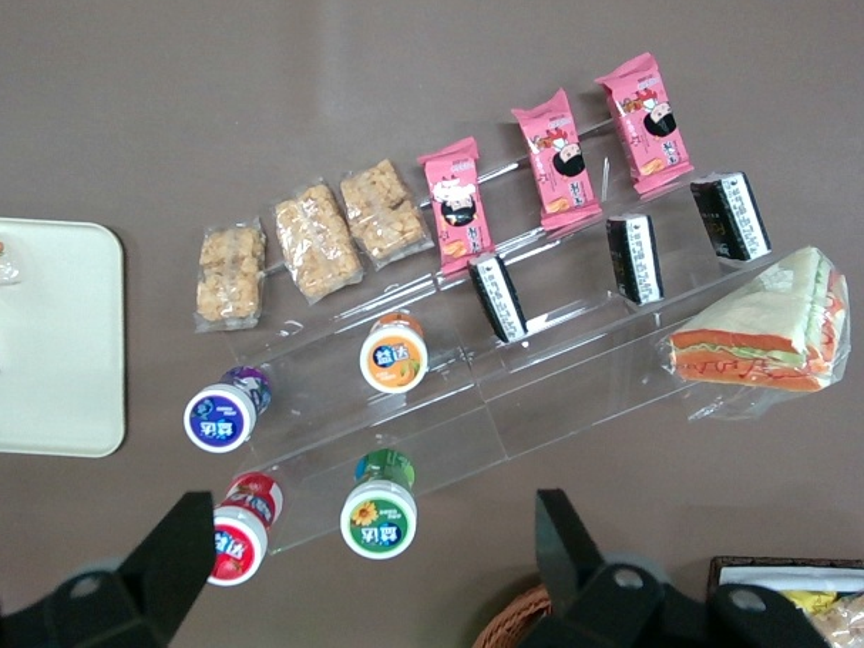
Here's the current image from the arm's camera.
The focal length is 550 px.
Work out how far the gripper fingertips are from the sandwich at <773, 333>.
A. 58 cm
B. 19 cm
C. 33 cm
D. 11 cm
Answer: C. 33 cm
